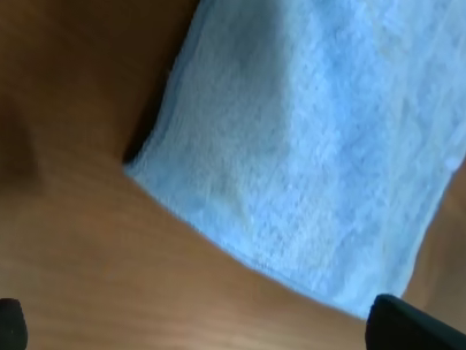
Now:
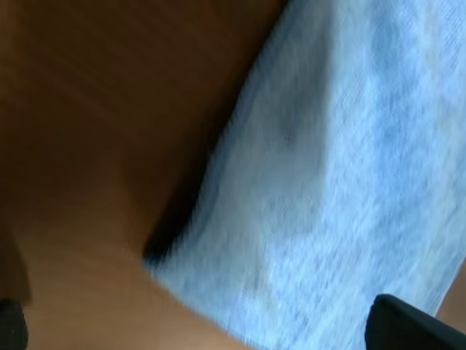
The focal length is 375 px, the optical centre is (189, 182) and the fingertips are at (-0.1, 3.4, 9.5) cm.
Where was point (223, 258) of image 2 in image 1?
[186, 158]
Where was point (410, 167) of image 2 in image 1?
[360, 92]
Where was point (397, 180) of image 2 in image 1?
[351, 105]
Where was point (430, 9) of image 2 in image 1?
out of view
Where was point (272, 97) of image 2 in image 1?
[219, 27]
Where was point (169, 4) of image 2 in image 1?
out of view
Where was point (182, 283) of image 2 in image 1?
[154, 179]
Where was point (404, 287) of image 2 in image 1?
[374, 210]
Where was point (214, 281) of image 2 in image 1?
[181, 179]
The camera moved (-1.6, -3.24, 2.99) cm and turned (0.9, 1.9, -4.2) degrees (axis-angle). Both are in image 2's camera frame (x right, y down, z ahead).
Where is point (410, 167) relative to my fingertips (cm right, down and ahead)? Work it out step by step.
Same point in image 1: (360, 92)
Lens distortion: small
With the camera's turn undone = (360, 92) rotated by (-0.9, -1.9, 4.2) degrees = (350, 112)
Disparity in x = 350 - 410 = -60 px
Pixels from centre = 350 - 189 = 161 px
Depth = (focal length · move right - pixels from centre · move ahead) / disparity = (375 · (-1.6) - 161 · 2.99) / (-60) = (-600 - 481.39) / (-60) = -1081.39 / (-60) = 18.0 cm
Right of the camera = (x - centre x) · depth / focal length = (410 - 189) · 18.0 / 375 = 10.6 cm
Down from the camera = (y - centre y) · depth / focal length = (167 - 182) · 18.0 / 375 = -0.7 cm
From the fingertips = (right, down, depth) - fingertips = (10.6, -0.7, 18.0) - (-0.1, 3.4, 9.5) = (10.7, -4.1, 8.5) cm
Between the fingers? no
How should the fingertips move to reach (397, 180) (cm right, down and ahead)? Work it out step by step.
Same point in image 1: (351, 105)
Lens distortion: small
With the camera's turn undone = (351, 105) rotated by (-0.9, -1.9, 4.2) degrees = (341, 124)
Disparity in x = 341 - 397 = -56 px
Pixels from centre = 341 - 189 = 152 px
Depth = (focal length · move right - pixels from centre · move ahead) / disparity = (375 · (-1.6) - 152 · 2.99) / (-56) = (-600 - 454.48) / (-56) = -1054.48 / (-56) = 18.8 cm
Right of the camera = (x - centre x) · depth / focal length = (397 - 189) · 18.8 / 375 = 10.4 cm
Down from the camera = (y - centre y) · depth / focal length = (180 - 182) · 18.8 / 375 = -0.1 cm
From the fingertips = (right, down, depth) - fingertips = (10.4, -0.1, 18.8) - (-0.1, 3.4, 9.5) = (10.5, -3.5, 9.3) cm
Between the fingers? no
